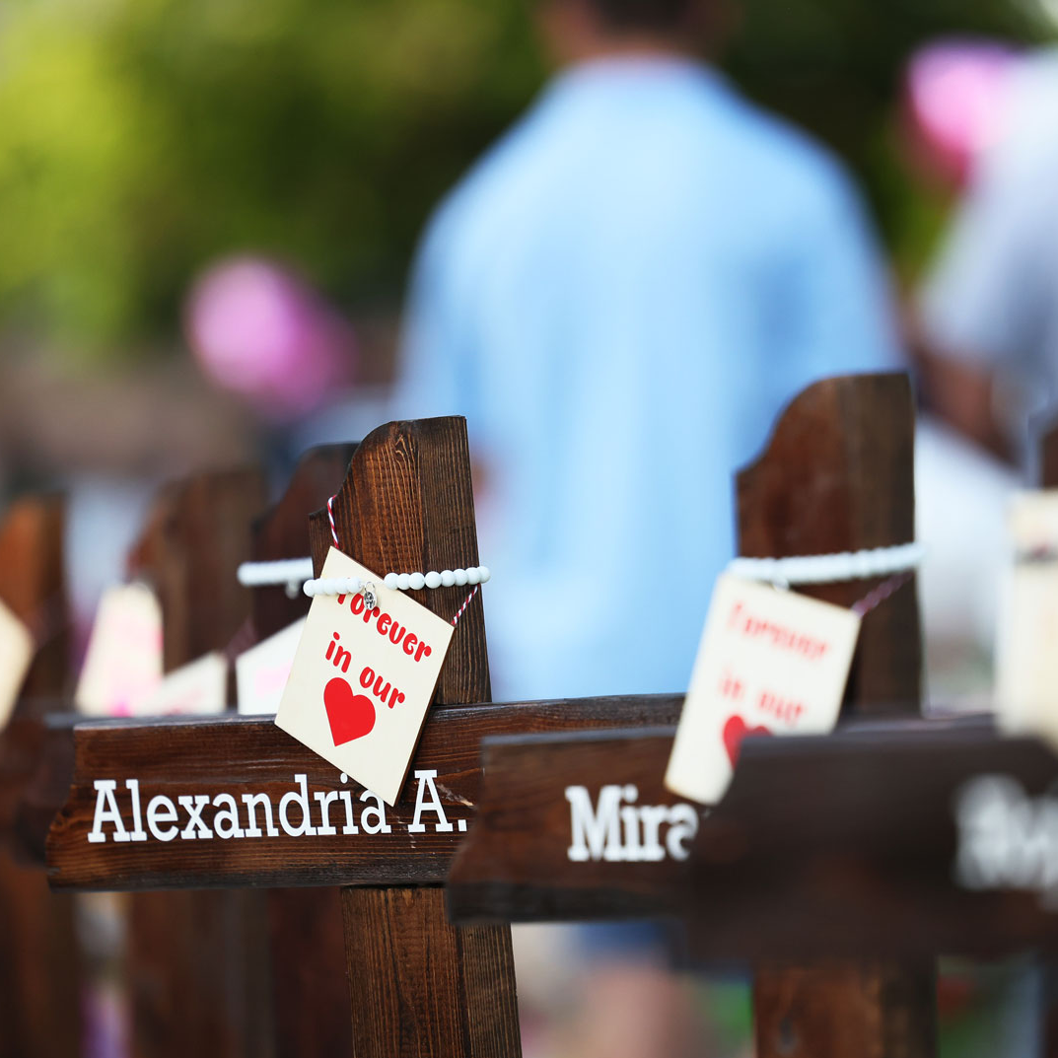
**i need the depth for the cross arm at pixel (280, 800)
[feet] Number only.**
4.1

